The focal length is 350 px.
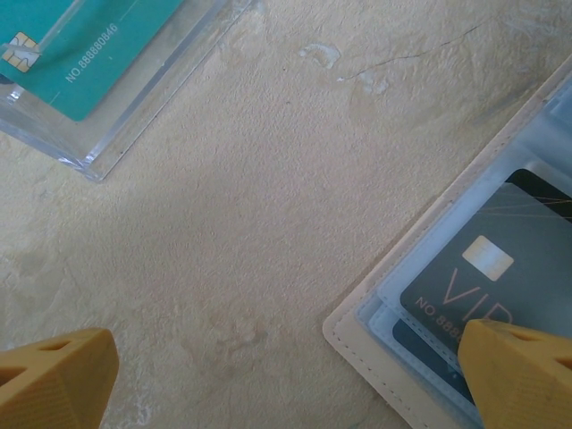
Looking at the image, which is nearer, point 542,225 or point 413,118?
point 542,225

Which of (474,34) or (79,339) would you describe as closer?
(79,339)

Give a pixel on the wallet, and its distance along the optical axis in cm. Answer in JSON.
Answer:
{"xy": [375, 335], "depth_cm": 11.0}

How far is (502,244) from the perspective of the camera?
0.330 ft

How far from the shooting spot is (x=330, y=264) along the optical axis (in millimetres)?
117

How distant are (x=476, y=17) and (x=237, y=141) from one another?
0.312 ft

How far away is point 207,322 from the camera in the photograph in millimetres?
122

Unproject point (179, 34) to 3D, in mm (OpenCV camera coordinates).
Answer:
(-43, -74, 144)

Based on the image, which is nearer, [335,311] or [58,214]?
[335,311]

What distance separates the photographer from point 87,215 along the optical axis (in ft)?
0.459

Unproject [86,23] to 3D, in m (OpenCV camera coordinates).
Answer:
(-0.071, -0.068, 0.125)

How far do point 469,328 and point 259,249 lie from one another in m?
0.068

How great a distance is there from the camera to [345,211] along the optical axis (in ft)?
0.388

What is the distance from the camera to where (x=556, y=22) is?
0.375ft

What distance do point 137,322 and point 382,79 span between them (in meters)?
0.125

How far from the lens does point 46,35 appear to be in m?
0.120

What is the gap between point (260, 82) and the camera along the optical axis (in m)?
0.134

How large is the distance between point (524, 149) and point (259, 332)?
10.4 centimetres
